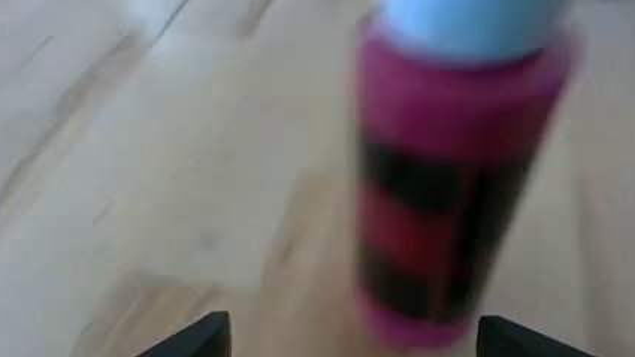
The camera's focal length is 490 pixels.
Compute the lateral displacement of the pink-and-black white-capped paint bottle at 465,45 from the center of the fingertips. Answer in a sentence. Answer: The left-right offset of the pink-and-black white-capped paint bottle at 465,45 with respect to the end effector is 1.1 cm right.
